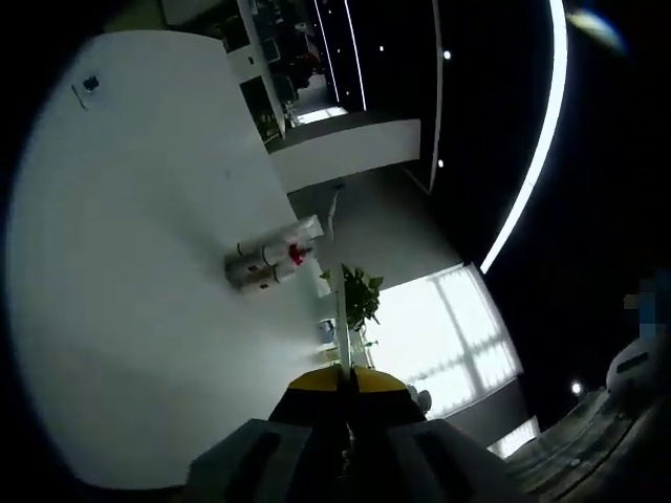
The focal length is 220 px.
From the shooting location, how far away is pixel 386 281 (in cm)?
278.9

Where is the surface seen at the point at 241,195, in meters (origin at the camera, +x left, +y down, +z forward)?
(0.275, -0.185, 0.520)

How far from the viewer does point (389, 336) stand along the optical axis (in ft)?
8.06

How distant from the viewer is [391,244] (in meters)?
3.04

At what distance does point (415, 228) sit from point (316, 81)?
5.11 meters

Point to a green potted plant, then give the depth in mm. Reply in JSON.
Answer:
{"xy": [359, 293], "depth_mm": 1185}

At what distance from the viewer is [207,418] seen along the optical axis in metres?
0.17

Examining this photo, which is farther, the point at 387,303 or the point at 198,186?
the point at 387,303

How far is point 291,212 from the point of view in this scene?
123.5 cm

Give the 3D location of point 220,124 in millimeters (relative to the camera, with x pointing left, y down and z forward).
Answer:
(337, -381, 437)

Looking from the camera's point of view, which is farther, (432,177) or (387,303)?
(432,177)

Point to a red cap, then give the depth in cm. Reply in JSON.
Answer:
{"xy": [297, 255], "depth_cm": 40.8}

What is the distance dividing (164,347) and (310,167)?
2.92 metres

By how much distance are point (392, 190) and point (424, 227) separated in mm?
914

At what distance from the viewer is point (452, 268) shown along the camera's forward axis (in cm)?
273.4

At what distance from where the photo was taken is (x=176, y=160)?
9.79 inches

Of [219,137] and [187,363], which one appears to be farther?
[219,137]

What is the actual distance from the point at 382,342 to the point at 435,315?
2.380 ft

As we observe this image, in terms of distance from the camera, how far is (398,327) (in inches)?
98.17

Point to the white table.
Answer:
(136, 272)
